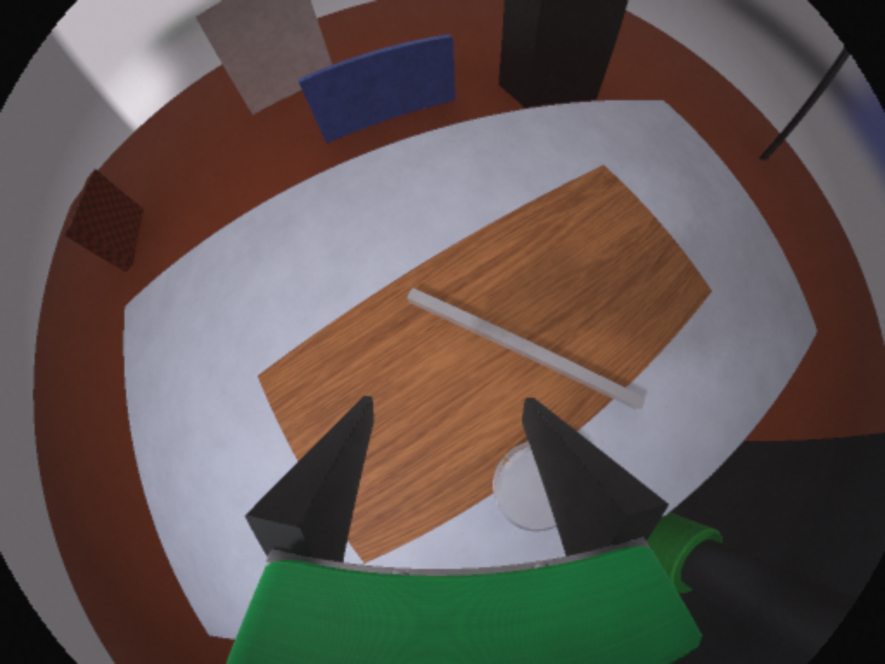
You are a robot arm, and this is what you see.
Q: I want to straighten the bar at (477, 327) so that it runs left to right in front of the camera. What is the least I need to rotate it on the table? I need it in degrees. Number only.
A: 27
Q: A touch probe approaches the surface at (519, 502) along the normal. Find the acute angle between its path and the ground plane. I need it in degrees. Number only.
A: 90
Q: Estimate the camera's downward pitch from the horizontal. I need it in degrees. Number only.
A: 75
